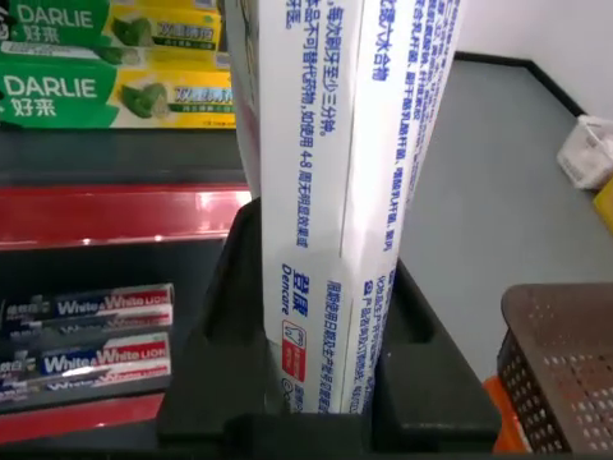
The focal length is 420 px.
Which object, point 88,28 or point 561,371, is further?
point 561,371

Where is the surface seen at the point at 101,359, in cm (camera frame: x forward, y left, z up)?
(53.1, 27.0, -17.1)

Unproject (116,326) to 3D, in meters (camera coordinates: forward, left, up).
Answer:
(0.585, 0.274, -0.140)

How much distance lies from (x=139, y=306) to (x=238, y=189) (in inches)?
15.27

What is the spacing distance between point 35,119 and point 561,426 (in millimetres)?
447

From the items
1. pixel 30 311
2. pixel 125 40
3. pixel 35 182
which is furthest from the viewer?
pixel 30 311

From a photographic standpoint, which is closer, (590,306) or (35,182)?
(35,182)

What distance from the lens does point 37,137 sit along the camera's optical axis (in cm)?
27.1

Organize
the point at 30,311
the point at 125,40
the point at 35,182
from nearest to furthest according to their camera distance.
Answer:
the point at 35,182 < the point at 125,40 < the point at 30,311

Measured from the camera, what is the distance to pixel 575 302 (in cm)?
44.1

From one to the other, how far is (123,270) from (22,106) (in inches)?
16.92

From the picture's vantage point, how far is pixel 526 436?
391mm

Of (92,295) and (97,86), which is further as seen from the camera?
(92,295)

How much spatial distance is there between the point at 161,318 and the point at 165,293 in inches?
1.51

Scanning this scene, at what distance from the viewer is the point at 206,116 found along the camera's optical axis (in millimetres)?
308

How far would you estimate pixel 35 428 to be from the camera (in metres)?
0.53

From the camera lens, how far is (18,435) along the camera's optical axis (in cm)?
52.9

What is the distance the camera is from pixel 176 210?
0.941 ft

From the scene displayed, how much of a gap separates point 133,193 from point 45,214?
0.06 m

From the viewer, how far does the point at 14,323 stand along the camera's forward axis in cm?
54.3

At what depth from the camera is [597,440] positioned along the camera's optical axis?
423 mm

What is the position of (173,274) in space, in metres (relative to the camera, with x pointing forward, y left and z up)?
(0.671, 0.218, -0.072)

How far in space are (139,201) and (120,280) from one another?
1.384 feet
